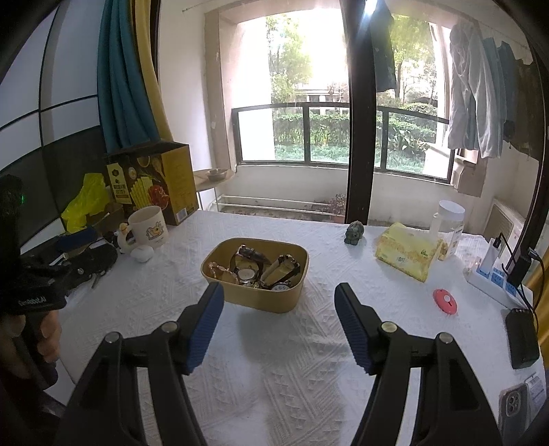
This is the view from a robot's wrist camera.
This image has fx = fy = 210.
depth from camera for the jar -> It's roughly 317 mm from the lens.
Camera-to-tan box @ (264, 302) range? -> 294 mm from the camera.
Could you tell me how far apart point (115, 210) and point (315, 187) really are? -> I'd say 1767 mm.
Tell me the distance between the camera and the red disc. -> It's 253 mm away.
